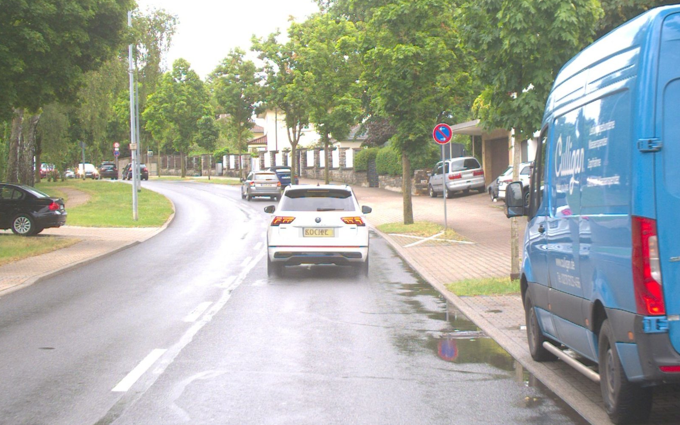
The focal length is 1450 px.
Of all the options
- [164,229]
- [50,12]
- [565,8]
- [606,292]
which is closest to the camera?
[606,292]

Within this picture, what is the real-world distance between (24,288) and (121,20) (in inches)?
524

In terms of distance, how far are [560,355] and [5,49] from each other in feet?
73.2

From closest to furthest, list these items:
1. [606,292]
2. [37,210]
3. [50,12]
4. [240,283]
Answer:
[606,292]
[240,283]
[50,12]
[37,210]

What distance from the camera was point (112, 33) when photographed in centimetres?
3512

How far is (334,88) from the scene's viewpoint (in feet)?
229

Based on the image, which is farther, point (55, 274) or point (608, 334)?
point (55, 274)

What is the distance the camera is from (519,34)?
21725 mm

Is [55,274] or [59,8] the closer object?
[55,274]

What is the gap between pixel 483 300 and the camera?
2027 cm

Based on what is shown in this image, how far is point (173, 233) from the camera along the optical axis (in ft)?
141

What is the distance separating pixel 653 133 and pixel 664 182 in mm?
285

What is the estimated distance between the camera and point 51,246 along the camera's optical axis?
34254 mm

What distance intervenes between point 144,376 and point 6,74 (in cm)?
2325

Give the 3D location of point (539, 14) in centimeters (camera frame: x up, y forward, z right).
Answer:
(287, 2123, 291)

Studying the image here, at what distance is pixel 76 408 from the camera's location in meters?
10.4

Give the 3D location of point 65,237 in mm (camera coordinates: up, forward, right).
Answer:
(-638, 37134, -7016)

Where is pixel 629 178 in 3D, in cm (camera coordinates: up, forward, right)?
(21, 889, 177)

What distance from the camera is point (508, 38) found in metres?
22.0

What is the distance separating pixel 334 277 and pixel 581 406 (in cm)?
1549

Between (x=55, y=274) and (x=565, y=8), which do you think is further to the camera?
(x=55, y=274)

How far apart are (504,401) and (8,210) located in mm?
29797

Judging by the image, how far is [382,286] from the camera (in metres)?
23.8
